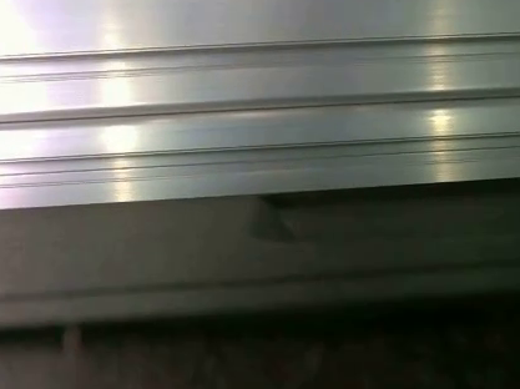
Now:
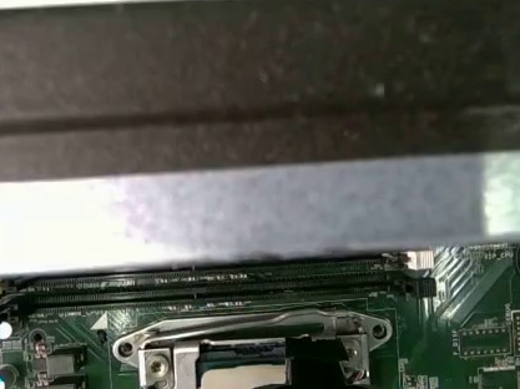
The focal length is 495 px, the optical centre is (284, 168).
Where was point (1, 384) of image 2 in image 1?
out of view
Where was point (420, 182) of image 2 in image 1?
out of view
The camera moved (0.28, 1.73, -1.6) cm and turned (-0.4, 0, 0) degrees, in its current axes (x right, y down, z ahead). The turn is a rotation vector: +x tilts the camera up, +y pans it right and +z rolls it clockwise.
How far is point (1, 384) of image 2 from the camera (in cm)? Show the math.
In image 1: out of view, so can't triangulate
Depth by eye ≈ 17.1 cm
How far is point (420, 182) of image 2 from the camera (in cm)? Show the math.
In image 1: out of view, so can't triangulate
Depth by eye ≈ 3.6 cm
